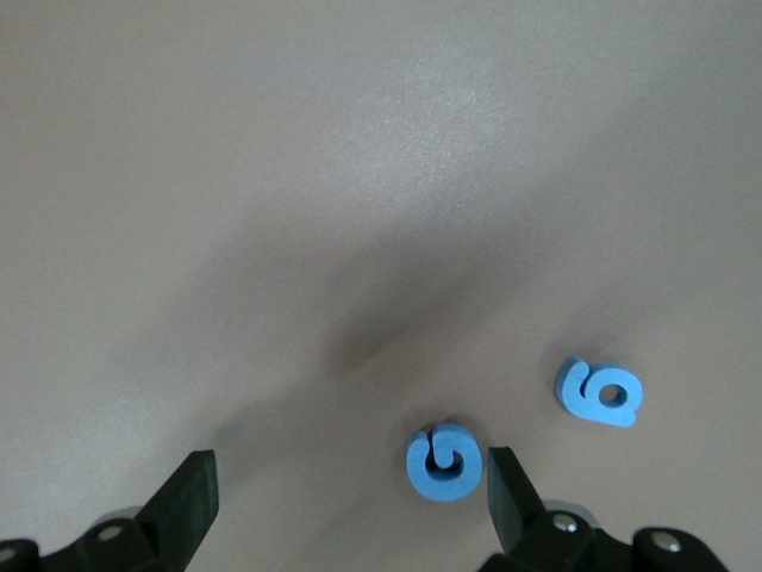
> Required end-effector translation to the blue digit @ [448, 479]? Report lengths in meters.
0.038 right, 0.023 down and 0.025 forward
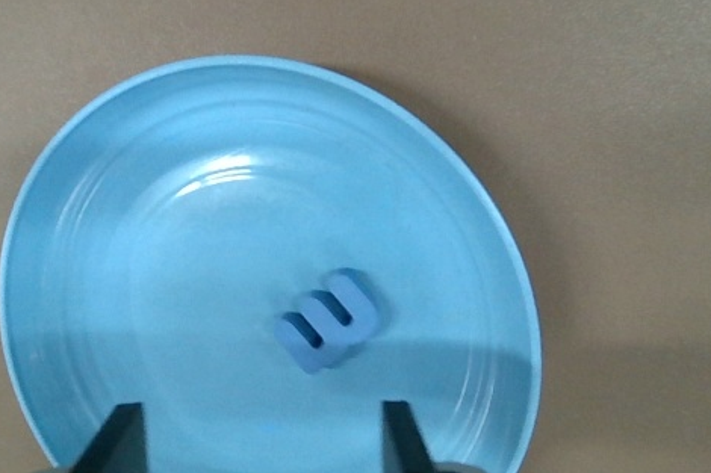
> Required end-effector translation to the blue plate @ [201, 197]? Report lengths in meters.
0.025 left, 0.058 up and 0.061 forward
